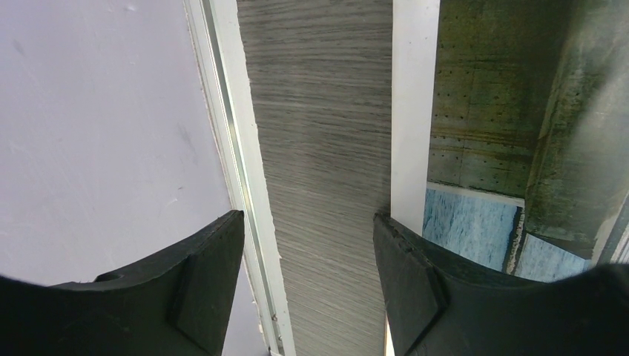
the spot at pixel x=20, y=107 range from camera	153 mm
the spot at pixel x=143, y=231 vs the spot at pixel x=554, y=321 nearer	The spot at pixel x=554, y=321
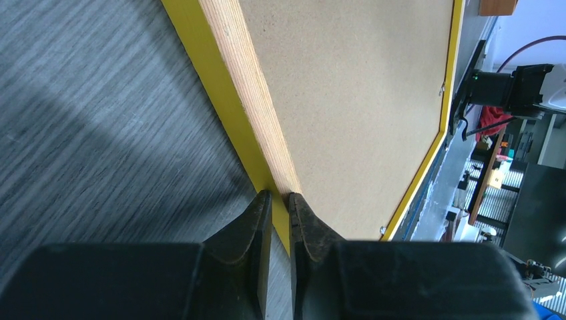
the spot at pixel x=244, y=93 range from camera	107 mm
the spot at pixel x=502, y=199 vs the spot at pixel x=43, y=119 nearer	The spot at pixel x=43, y=119
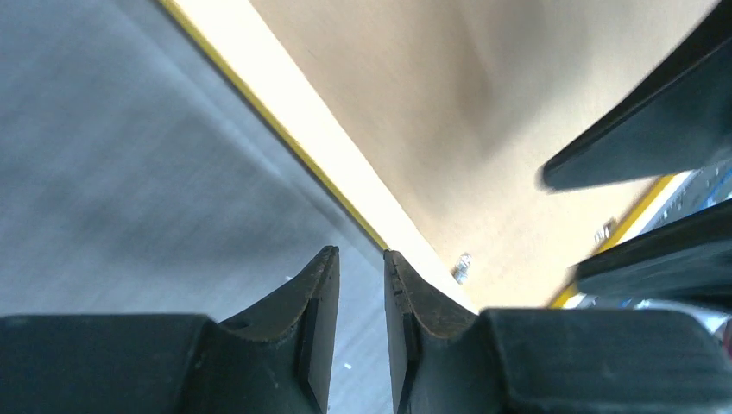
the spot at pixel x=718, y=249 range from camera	100 mm
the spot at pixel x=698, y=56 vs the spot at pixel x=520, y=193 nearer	The spot at pixel x=698, y=56
